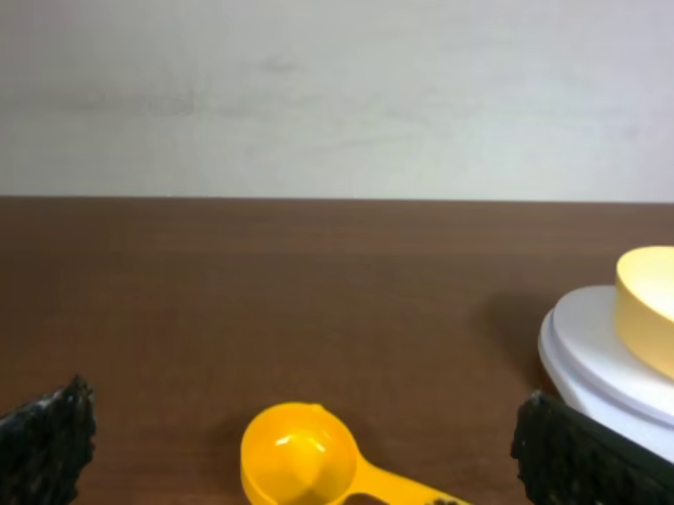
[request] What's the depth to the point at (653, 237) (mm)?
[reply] The point at (653, 237) sits about 560 mm away.
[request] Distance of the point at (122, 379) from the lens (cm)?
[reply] Roughly 32.6 cm.
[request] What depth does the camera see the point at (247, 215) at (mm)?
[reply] Looks like 576 mm.
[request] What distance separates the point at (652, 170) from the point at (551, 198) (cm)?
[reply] They're about 13.3 cm apart.
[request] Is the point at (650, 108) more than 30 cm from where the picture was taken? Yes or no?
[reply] yes
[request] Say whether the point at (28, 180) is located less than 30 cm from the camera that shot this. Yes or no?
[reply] no
